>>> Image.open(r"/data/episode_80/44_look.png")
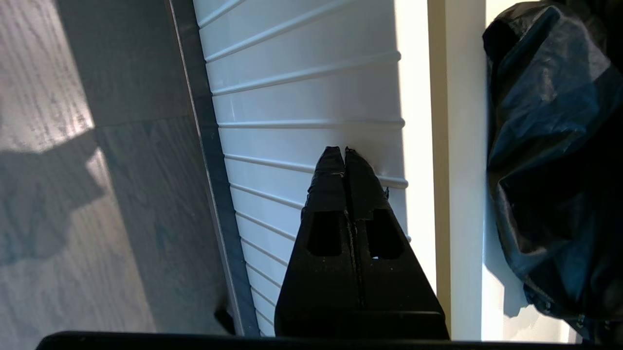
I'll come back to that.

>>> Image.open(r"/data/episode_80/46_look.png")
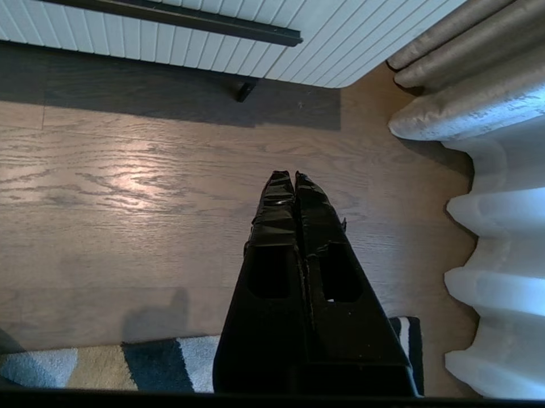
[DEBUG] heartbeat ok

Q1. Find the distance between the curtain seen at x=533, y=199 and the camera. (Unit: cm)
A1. 69 centimeters

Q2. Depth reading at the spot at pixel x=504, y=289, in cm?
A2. 73 centimeters

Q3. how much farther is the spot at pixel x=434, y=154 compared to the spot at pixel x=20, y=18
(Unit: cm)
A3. 44 centimeters

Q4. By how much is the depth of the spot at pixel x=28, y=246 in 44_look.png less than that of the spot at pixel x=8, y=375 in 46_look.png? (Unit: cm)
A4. 16 centimeters

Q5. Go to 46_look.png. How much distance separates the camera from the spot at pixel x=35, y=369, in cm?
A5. 54 centimeters

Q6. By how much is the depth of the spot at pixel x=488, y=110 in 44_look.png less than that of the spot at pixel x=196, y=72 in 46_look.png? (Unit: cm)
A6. 54 centimeters

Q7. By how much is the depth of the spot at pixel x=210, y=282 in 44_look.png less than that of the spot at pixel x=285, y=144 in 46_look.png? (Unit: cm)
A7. 21 centimeters

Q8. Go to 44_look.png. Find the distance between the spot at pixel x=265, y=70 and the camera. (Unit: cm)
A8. 17 centimeters

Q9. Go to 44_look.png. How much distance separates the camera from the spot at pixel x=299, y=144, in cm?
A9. 16 centimeters

